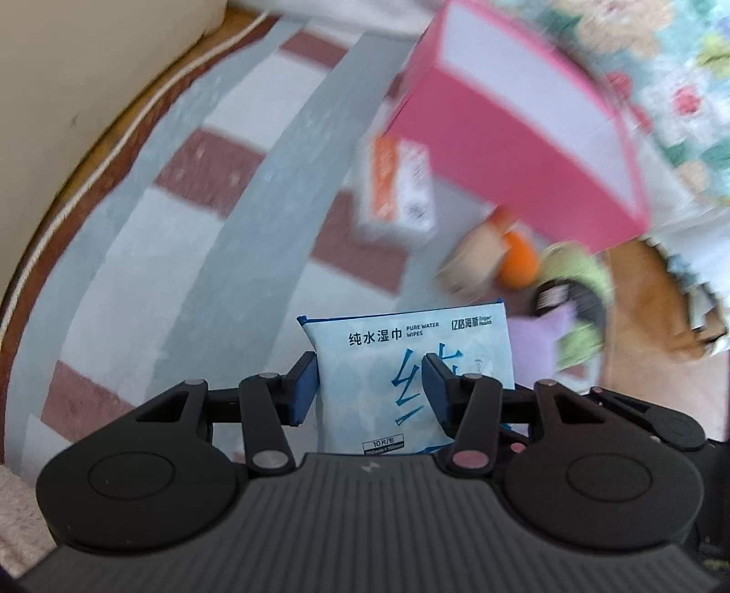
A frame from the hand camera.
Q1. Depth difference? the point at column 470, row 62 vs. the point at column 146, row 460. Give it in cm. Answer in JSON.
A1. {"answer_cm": 30.4}

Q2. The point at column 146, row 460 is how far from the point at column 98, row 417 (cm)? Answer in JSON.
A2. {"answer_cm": 15.6}

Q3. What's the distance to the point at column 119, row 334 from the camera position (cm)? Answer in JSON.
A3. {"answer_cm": 16.5}

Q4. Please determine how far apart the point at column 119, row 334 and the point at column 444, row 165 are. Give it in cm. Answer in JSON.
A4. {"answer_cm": 28.7}

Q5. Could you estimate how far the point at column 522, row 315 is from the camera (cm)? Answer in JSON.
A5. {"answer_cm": 29.6}

